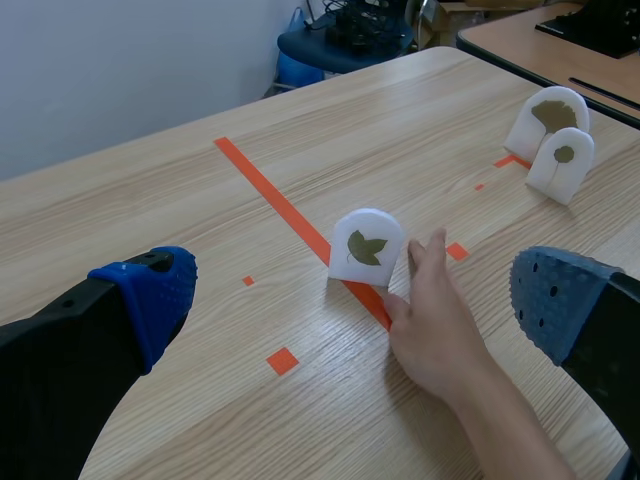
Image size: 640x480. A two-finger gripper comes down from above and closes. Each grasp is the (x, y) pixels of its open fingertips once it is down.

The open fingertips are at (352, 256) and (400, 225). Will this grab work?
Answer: Yes

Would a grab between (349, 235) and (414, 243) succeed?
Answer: No

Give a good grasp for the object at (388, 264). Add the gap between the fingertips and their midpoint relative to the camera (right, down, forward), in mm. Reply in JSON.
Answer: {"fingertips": [[328, 225], [411, 247]], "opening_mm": 75, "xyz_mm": [40, -10, 347]}

